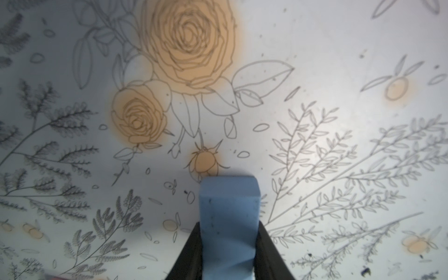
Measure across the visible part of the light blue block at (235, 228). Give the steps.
Actual size ≈ 2.8 cm
Opposite edges: (200, 228), (258, 228)
Apparent size = 258 − 200 = 58 px
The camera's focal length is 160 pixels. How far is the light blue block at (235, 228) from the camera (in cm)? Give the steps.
Distance from the camera = focal length × actual size ÷ apparent size = 160 × 2.8 ÷ 58 = 7.7 cm
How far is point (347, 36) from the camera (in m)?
0.060
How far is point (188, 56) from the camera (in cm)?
6.5
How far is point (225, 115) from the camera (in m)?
0.073
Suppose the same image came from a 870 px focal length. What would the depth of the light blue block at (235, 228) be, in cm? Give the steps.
Distance from the camera = focal length × actual size ÷ apparent size = 870 × 2.8 ÷ 58 = 42.0 cm
